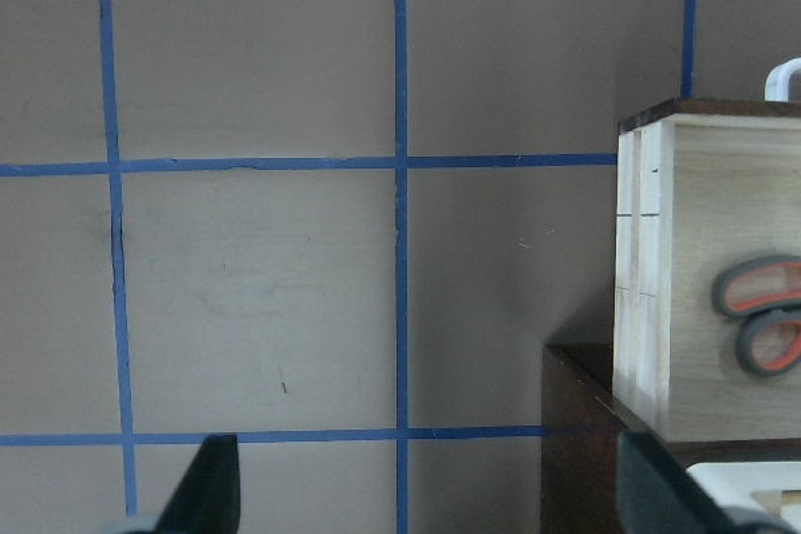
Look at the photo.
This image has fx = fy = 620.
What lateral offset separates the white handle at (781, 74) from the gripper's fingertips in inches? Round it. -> Roughly 9 inches to the right for the white handle at (781, 74).
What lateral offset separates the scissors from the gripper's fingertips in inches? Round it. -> Roughly 10 inches to the right for the scissors.
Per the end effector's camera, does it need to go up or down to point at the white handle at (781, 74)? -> Camera frame says up.
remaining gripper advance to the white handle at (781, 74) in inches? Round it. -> Around 9 inches forward.
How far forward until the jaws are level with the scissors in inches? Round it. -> 10 inches forward.
